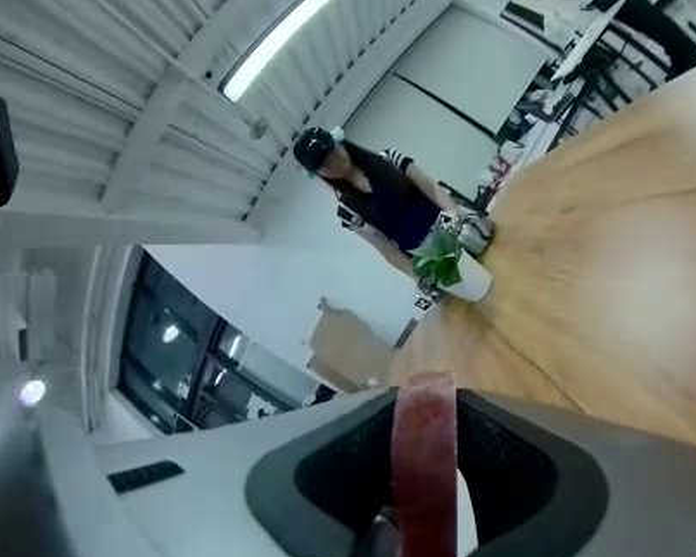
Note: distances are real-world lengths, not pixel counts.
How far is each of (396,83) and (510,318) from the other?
380.9 cm

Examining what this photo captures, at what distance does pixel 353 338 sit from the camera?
3.314m

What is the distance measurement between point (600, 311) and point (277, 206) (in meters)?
3.590

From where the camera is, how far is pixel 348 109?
3056 millimetres

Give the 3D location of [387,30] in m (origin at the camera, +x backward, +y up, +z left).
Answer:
(-2.748, 3.426, -0.301)

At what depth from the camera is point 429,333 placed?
2.716 ft

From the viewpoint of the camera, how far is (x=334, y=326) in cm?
336.2

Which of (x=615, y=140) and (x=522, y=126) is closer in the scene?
(x=615, y=140)

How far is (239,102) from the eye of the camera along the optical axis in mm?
2147

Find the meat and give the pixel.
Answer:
[423, 475]

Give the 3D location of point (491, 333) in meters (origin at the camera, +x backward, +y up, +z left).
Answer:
(-0.429, -0.108, -0.259)

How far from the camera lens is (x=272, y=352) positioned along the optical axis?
368.4cm

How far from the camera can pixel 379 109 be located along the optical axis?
3.133m

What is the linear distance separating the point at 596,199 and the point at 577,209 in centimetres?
4.6

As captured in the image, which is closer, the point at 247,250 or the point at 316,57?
the point at 316,57

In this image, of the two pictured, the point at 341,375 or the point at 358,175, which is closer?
the point at 358,175

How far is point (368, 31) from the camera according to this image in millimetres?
2605

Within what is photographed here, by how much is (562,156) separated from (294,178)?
10.650 feet
